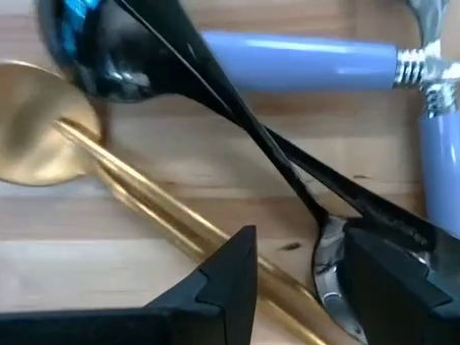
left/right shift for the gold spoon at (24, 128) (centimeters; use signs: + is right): -9.1
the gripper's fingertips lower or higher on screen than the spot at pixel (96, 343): higher
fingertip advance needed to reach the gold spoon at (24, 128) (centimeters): 0.7
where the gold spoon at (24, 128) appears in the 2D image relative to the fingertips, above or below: above
